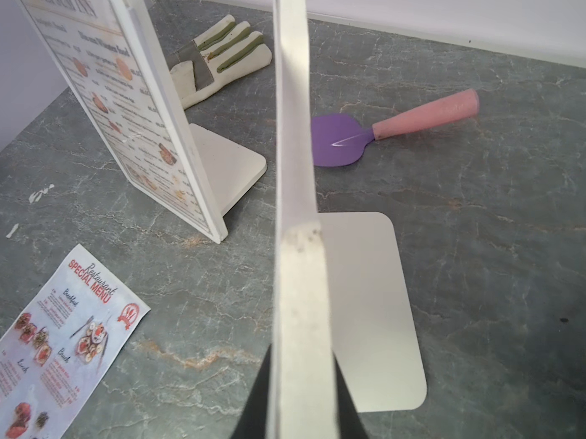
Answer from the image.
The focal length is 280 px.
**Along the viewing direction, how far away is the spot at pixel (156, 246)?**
31.9 cm

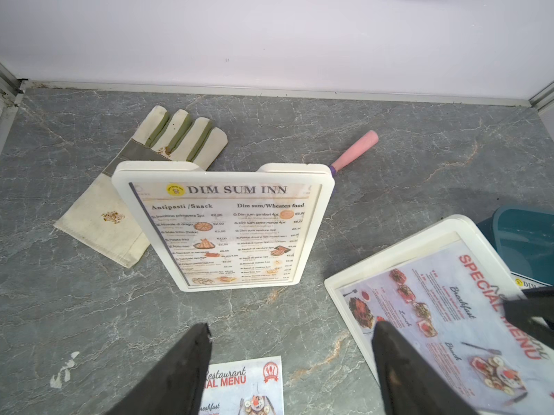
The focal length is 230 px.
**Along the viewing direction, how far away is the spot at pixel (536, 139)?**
53.6 cm

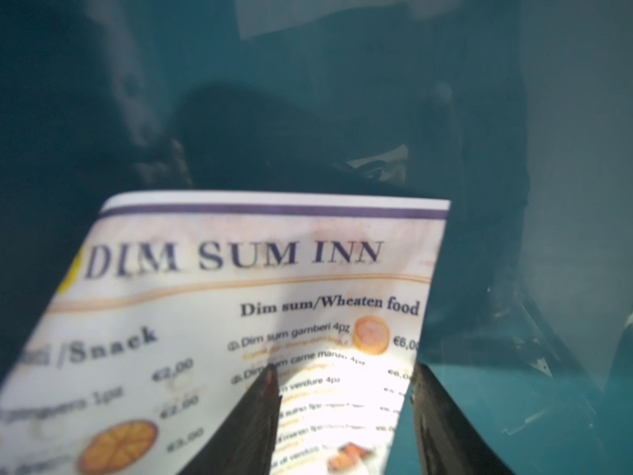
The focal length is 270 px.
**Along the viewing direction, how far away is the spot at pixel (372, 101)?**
6.8 cm

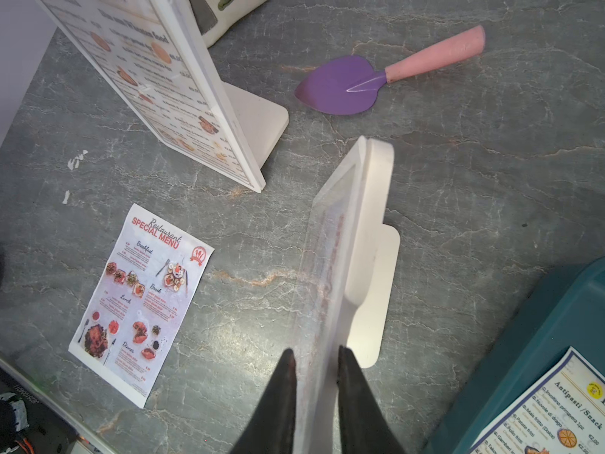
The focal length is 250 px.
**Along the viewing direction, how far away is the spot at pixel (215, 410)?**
31.3 cm

